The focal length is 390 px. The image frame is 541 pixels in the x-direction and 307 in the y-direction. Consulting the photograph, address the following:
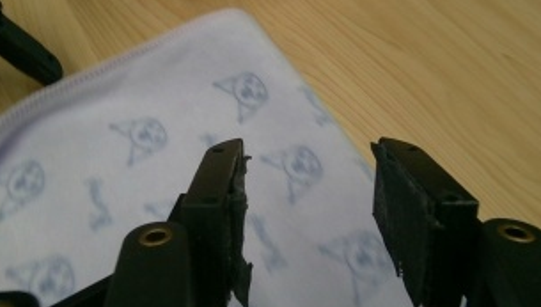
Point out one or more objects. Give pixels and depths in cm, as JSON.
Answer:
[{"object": "printed towel", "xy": [123, 169], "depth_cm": 19.9}]

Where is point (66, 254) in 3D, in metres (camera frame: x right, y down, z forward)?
(-0.092, 0.046, 0.177)

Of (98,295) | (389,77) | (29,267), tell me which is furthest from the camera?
(389,77)

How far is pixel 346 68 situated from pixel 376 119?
0.04m

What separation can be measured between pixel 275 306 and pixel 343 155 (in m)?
0.09

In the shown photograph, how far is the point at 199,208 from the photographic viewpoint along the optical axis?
0.07m

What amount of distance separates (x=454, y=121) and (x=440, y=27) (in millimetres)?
87

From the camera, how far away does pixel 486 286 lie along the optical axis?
6.7cm

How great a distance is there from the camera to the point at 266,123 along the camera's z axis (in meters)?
0.22

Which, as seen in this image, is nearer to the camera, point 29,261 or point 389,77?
point 29,261

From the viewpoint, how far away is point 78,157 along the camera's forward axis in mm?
201

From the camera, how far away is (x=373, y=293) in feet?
0.59

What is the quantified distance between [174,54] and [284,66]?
0.224 ft

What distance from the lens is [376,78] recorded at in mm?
248

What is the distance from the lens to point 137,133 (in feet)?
0.69

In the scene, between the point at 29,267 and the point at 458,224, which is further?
the point at 29,267

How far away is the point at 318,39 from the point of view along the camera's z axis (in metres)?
0.26

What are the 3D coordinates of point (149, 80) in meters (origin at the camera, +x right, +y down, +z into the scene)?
(-0.071, -0.043, 0.228)
